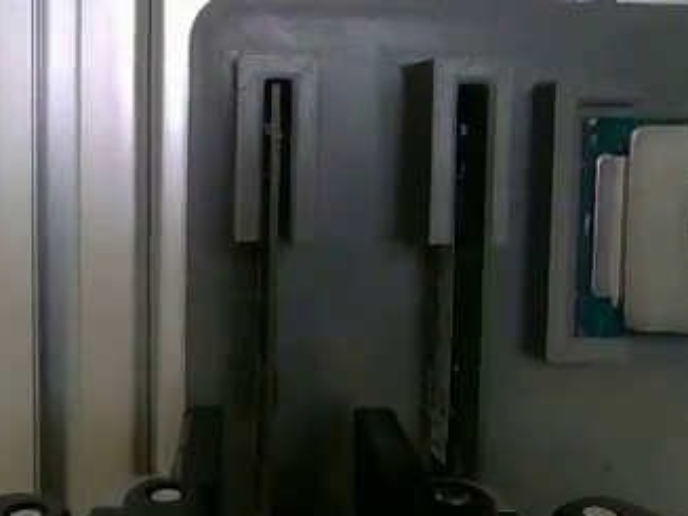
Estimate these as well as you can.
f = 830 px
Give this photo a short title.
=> Electronic Parts in a Grey Holder
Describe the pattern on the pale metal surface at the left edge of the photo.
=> Long, straight parallel grooves
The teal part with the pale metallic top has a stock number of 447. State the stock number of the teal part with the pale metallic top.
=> Its stock number is 447.
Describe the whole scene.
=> A dark grey panel has two narrow raised slots with thin boards in them, and a raised frame on the right holding a teal part with a pale metallic top. Grooved silver metal runs down the left side. Black parts, probably belonging to the gripper, show along the bottom edge.
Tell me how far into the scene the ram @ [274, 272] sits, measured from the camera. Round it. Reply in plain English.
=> The camera is separated from the ram @ [274, 272] by 16 cm.
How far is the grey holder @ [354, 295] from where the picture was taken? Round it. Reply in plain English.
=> The estimated depth of the grey holder @ [354, 295] from the camera is 18 cm.
